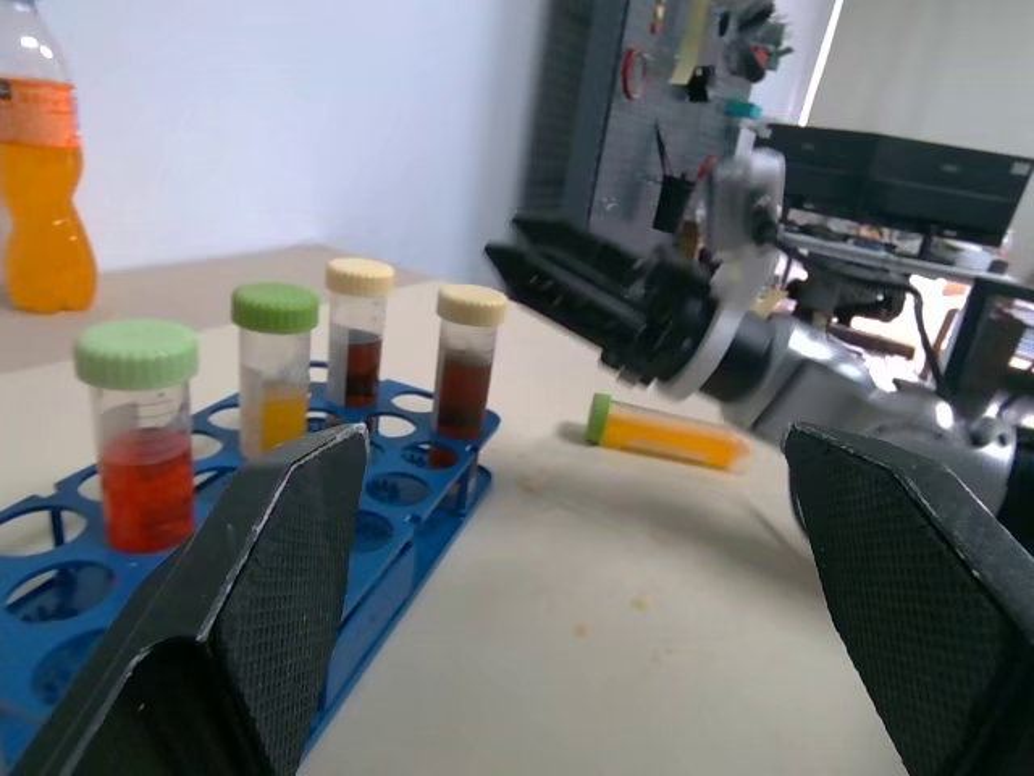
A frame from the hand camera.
the yellow tube length - 109 mm
the yellow tube measured width - 29 mm
